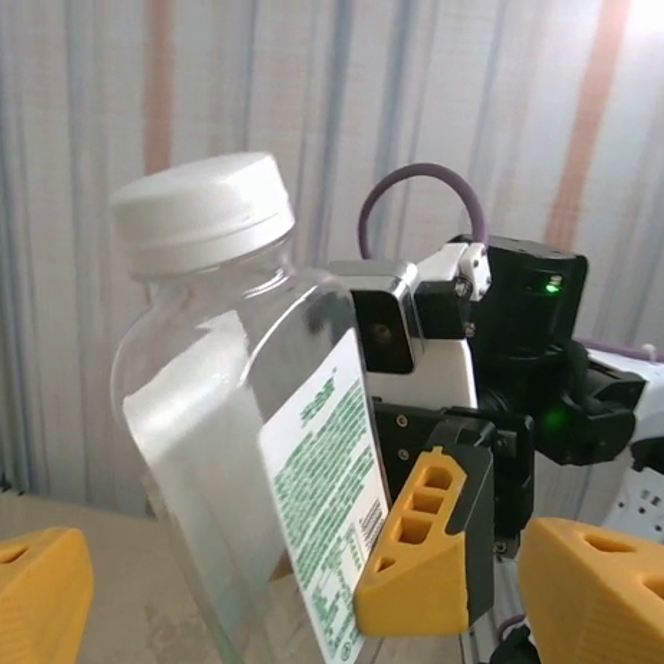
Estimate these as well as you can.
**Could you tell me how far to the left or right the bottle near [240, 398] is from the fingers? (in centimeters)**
Around 1.3 cm left.

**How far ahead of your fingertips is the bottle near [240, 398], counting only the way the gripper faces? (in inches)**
Still 1.5 in.

